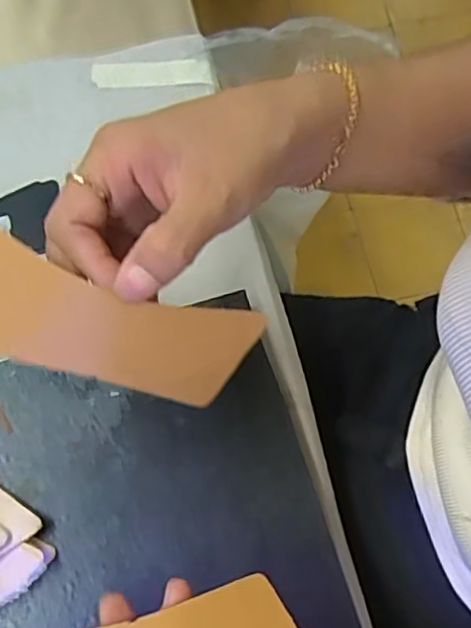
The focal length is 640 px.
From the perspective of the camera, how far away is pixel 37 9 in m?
0.517

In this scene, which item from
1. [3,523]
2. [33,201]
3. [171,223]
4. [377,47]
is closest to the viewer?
[171,223]

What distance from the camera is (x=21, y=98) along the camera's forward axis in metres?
0.482

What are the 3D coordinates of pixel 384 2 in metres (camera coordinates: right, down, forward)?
(0.313, -0.654, 1.526)

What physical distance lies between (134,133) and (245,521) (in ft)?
0.703

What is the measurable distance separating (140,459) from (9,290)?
14.9 cm

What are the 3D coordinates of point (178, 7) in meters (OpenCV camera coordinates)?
(-0.046, -0.231, 0.532)

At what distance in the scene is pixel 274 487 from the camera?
0.363 m

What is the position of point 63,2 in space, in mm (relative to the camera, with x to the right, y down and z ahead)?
(-133, -232, 520)

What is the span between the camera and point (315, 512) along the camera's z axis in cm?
36.2

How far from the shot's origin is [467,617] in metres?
0.377

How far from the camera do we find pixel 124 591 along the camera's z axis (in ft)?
1.113

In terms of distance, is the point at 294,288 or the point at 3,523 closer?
the point at 3,523

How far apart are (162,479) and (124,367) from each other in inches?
4.51

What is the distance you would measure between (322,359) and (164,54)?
264 mm

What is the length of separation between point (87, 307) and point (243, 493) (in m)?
0.160

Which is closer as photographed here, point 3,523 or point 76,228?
point 76,228

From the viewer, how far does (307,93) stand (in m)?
0.296

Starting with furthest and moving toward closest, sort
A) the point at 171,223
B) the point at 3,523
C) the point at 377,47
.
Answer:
the point at 377,47 > the point at 3,523 > the point at 171,223

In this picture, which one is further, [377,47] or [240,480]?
[377,47]

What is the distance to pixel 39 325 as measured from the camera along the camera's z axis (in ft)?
0.849

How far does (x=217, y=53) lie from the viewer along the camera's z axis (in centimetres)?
51.2

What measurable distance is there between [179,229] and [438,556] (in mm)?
276
